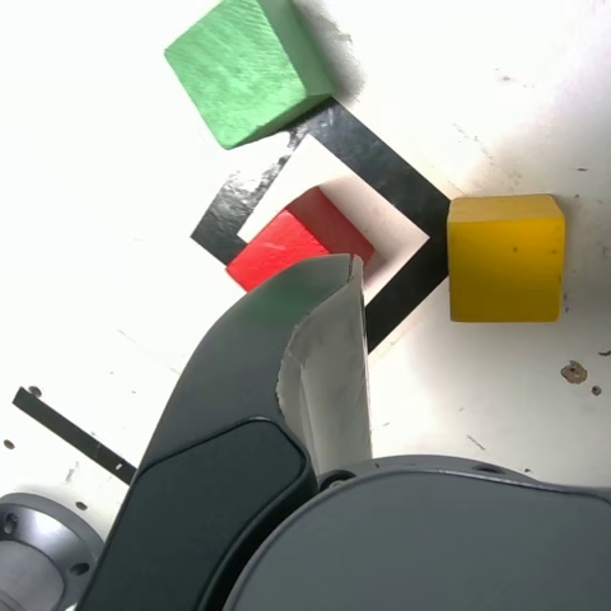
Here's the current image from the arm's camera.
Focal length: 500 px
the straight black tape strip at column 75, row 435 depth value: 33.0 cm
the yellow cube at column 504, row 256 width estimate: 4.0 cm
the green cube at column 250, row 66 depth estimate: 16.9 cm
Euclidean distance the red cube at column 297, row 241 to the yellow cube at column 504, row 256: 7.8 cm
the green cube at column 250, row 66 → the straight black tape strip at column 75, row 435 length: 27.8 cm
